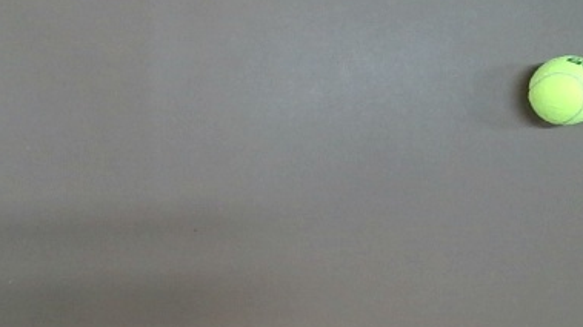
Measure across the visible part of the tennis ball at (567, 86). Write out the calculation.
Actual span ≈ 6.4 cm
Opposite edges: (567, 56), (567, 123)
Span in the image = 123 − 56 = 67 px
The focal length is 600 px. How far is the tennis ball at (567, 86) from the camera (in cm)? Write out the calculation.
Depth = focal length × actual span ÷ span in the image = 600 × 6.4 ÷ 67 = 57.3 cm
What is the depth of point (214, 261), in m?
0.63
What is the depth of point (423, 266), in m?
0.63
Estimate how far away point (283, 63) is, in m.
0.61
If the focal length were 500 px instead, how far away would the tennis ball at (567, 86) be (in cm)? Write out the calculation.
Depth = focal length × actual span ÷ span in the image = 500 × 6.4 ÷ 67 = 47.8 cm
